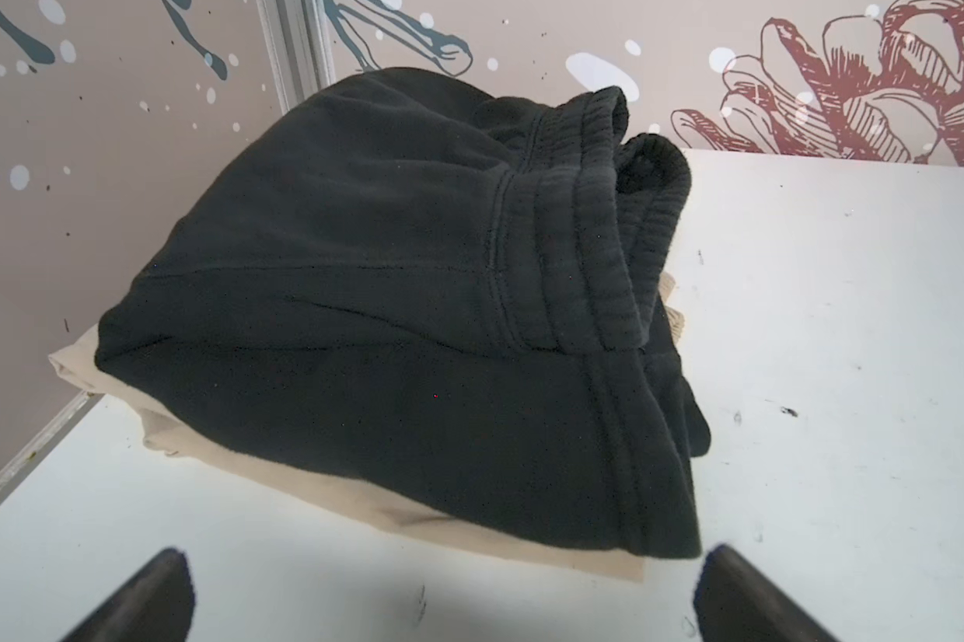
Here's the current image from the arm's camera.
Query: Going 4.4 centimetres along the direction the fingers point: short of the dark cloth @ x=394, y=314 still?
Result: yes
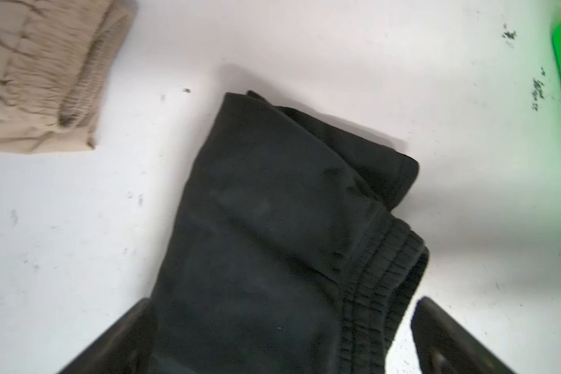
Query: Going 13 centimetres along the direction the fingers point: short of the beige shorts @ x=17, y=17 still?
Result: yes
